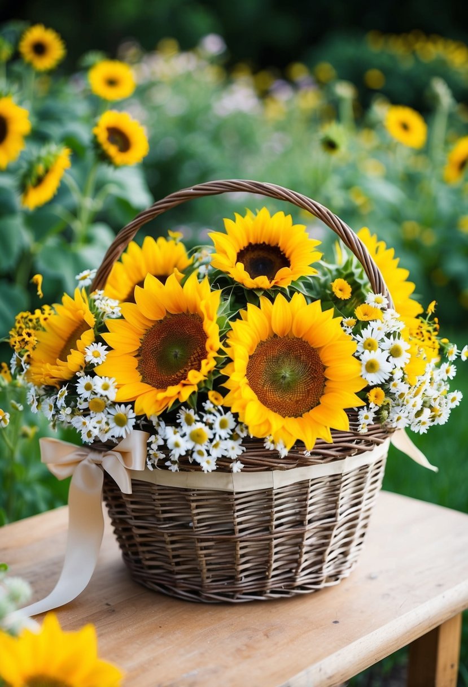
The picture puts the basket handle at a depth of 1.26 metres.
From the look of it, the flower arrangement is 1.16 metres from the camera.
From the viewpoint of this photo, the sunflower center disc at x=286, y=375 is 1.19 metres away.
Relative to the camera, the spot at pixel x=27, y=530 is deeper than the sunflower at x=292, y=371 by 0.27 metres.
